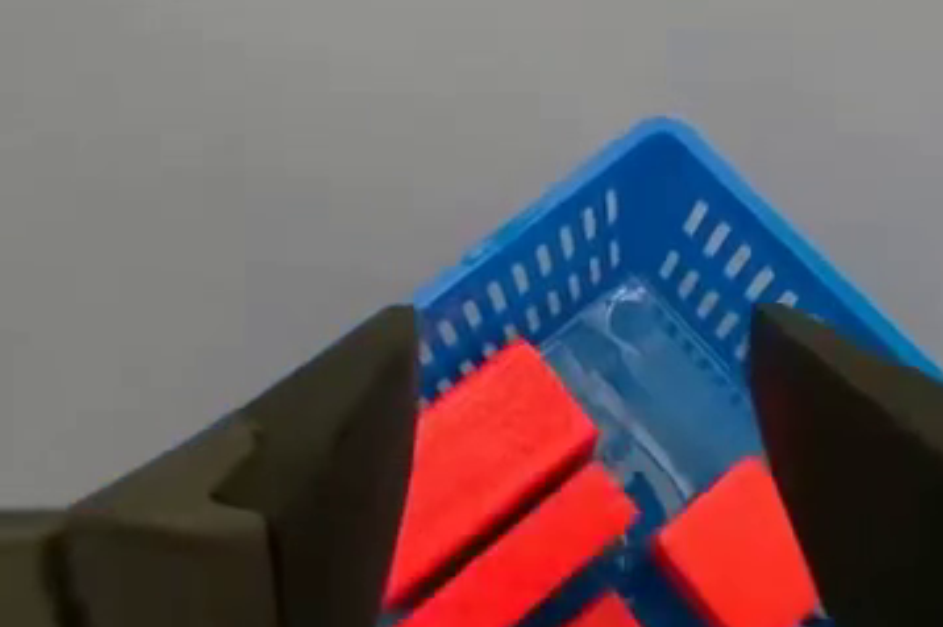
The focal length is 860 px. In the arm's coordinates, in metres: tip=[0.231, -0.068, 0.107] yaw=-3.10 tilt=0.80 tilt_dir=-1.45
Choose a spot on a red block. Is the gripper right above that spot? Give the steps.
Red block: pixel (559, 538)
Spot straight below the gripper: (580, 438)
Gap right in the picture ≈ -0.005 m
Gap up in the picture ≈ -0.019 m
Picture right, in the arm's axes = (cos(yaw), sin(yaw)) = (cos(-3.10), sin(-3.10)) = (-0.999, -0.042)
Picture up, in the arm's axes = (-sin(yaw), cos(yaw)) = (0.042, -0.999)
Move = gap right × picture right + gap up × picture up = -0.005 × (-0.999, -0.042) + (-0.019) × (0.042, -0.999) = (0.004, 0.019) m
Target = tip + move = (0.231, -0.068) + (0.004, 0.019) = (0.235, -0.049) m
Distance to move = √(0.004² + 0.019²) = 0.019 m
Lined up (within 0.02 m)? 0.019 < 0.02, so yes
